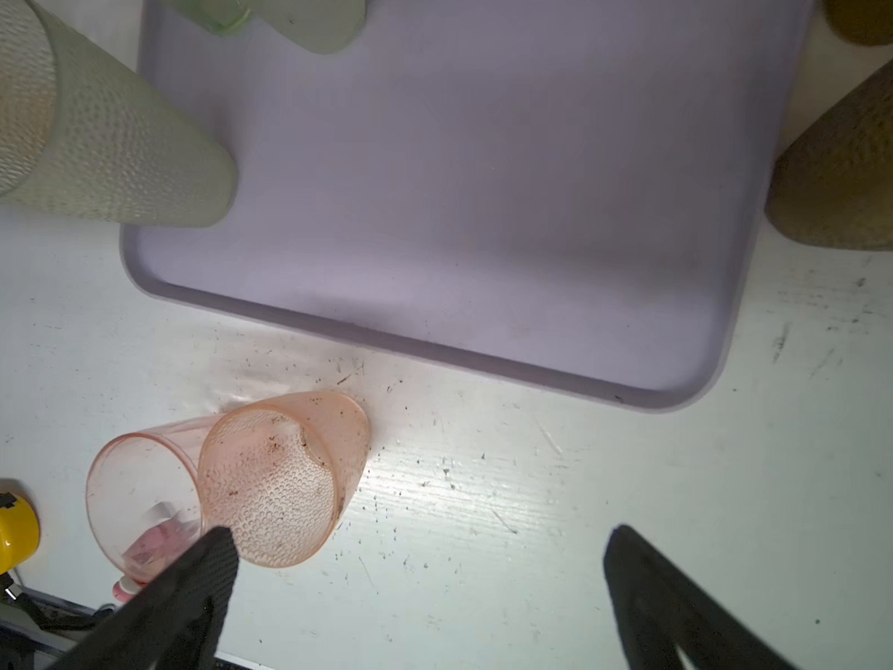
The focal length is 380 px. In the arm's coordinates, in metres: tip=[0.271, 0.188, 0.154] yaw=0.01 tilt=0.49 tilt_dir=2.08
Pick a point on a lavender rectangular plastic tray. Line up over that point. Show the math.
Lavender rectangular plastic tray: pixel (507, 173)
Going straight down, the gripper lands at: (476, 406)
Error right in the picture: about 0.018 m
Error up in the picture: about 0.129 m
Picture right, in the arm's axes = (cos(yaw), sin(yaw)) = (cos(0.01), sin(0.01)) = (1.000, 0.010)
Picture up, in the arm's axes = (-sin(yaw), cos(yaw)) = (-0.010, 1.000)
Move = error right * picture right + error up * picture up = 0.018 * (1.000, 0.010) + 0.129 * (-0.010, 1.000) = (0.017, 0.129) m
New position = tip + move = (0.271, 0.188) + (0.017, 0.129) = (0.288, 0.317) m
Distance to move = sqrt(0.017^2 + 0.129^2) = 0.130 m
Lined up to begin with (within 0.02 m)? 0.130 >= 0.02, so no
